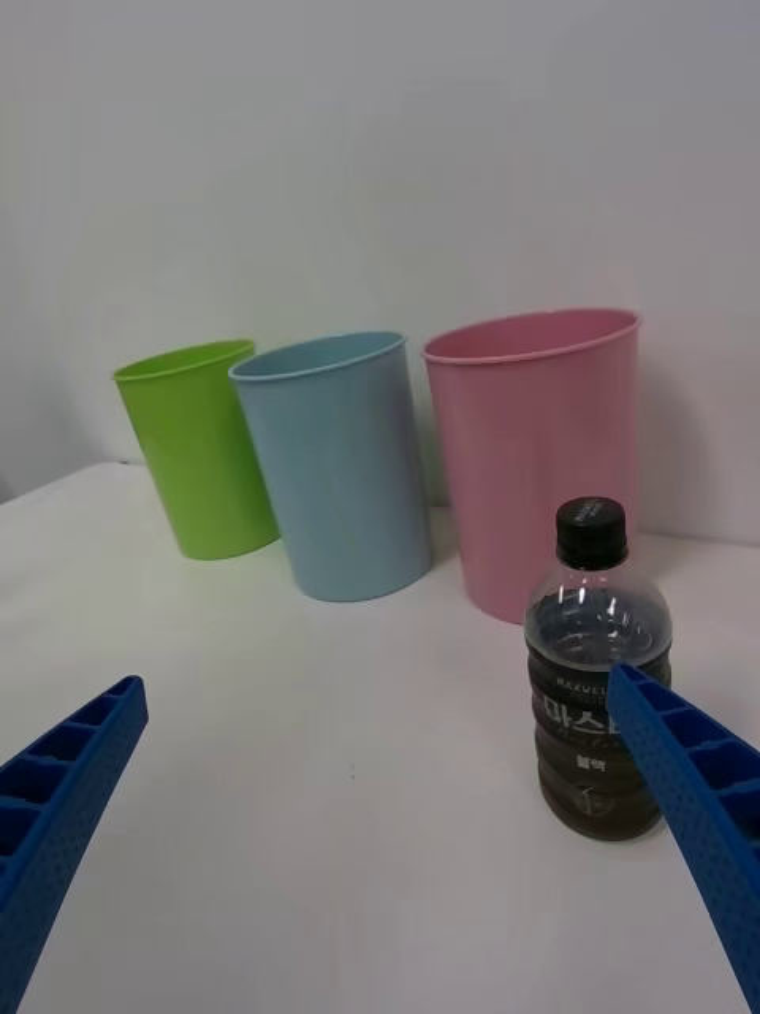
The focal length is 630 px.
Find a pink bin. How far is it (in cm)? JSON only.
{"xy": [515, 420], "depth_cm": 43.0}
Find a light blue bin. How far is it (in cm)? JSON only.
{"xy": [336, 446], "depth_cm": 52.4}
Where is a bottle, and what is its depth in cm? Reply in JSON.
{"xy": [592, 607], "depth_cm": 28.2}
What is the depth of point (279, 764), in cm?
42.1
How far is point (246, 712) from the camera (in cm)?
47.6
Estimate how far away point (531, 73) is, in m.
0.482
